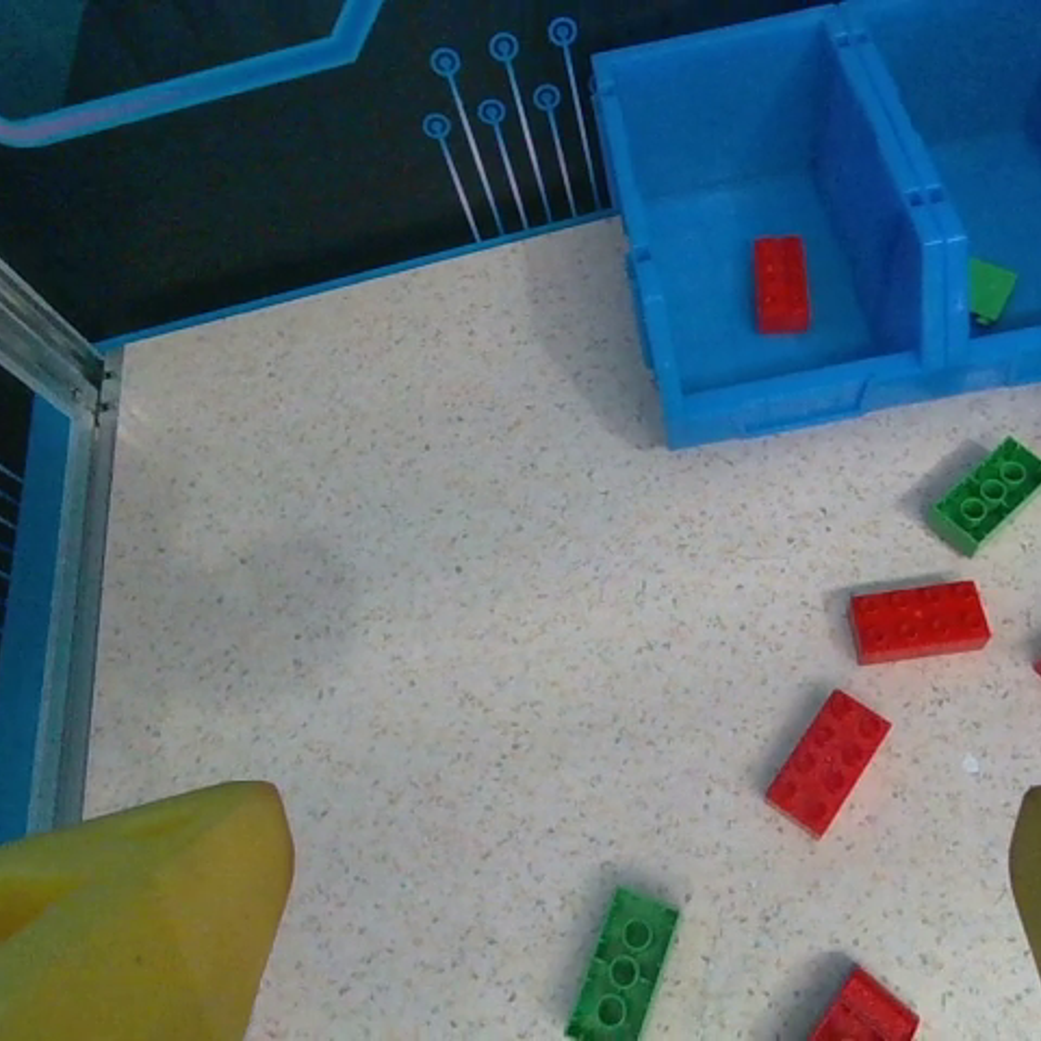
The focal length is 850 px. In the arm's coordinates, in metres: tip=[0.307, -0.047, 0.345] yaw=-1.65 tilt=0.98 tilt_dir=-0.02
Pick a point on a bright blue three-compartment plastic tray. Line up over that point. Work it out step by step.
Bright blue three-compartment plastic tray: pixel (807, 402)
Where the gripper would land: (712, 948)
Error right in the picture ≈ 0.062 m
Error up in the picture ≈ 0.265 m
Picture right, in the arm's axes = (cos(yaw), sin(yaw)) = (cos(-1.65), sin(-1.65)) = (-0.079, -0.997)
Picture up, in the arm's axes = (-sin(yaw), cos(yaw)) = (0.997, -0.079)
Move = error right × picture right + error up × picture up = 0.062 × (-0.079, -0.997) + 0.265 × (0.997, -0.079) = (0.259, -0.083) m
New position = tip + move = (0.307, -0.047) + (0.259, -0.083) = (0.566, -0.130) m
Distance to move = √(0.259² + (-0.083)²) = 0.272 m
Lined up before the move (within 0.02 m)? 0.272 ≥ 0.02, so no
